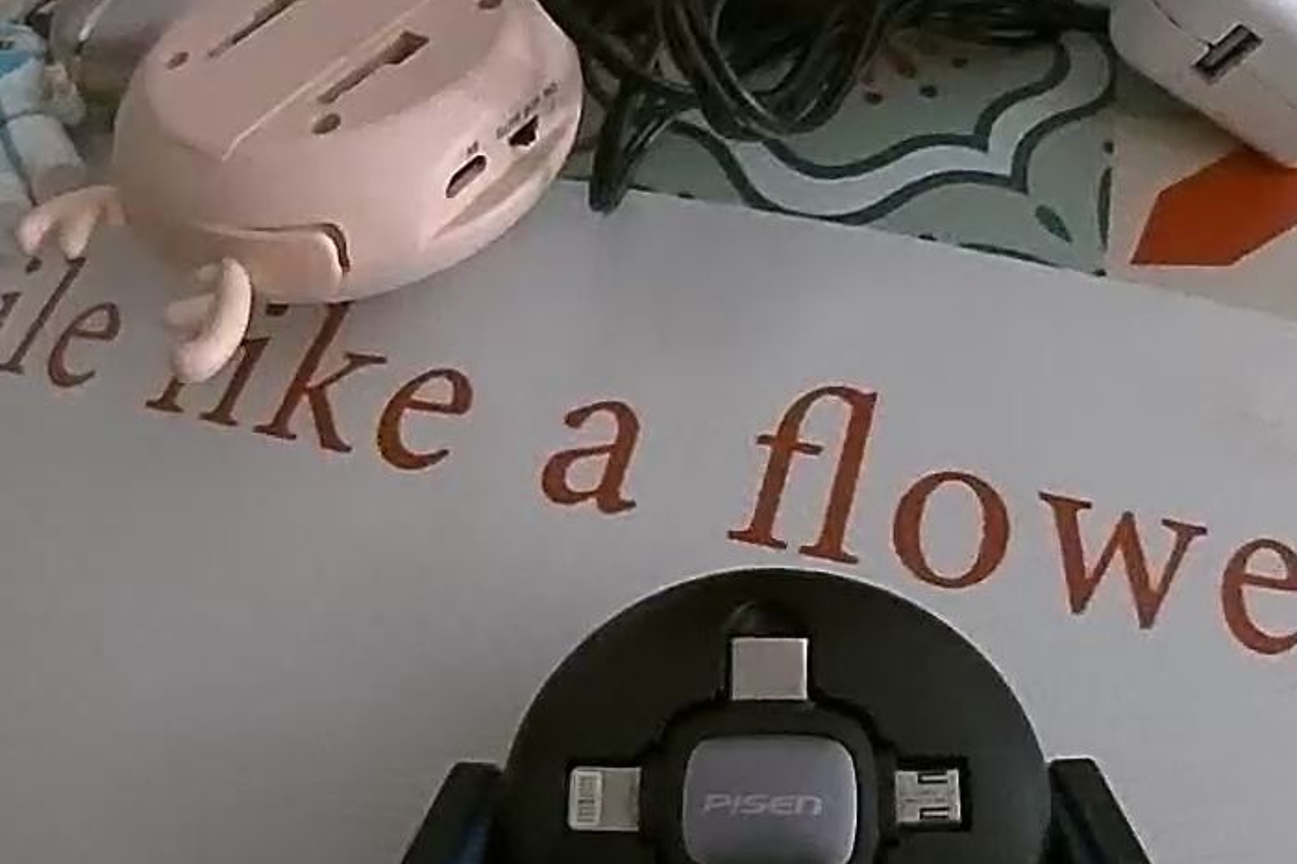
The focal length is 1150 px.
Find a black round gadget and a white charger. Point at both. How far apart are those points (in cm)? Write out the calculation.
Black round gadget: pixel (770, 853), depth: about 9.7 cm
White charger: pixel (1242, 2), depth: about 15.0 cm
Difference across the image: about 12.7 cm
Depth difference = 15.0 - 9.7 = 5.3 cm
Distance = sqrt(difference across the image^2 + depth difference^2) = sqrt(12.7^2 + 5.3^2) = 13.8 cm
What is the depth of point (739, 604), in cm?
11.2
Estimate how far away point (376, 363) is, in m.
0.160
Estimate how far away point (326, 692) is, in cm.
13.6
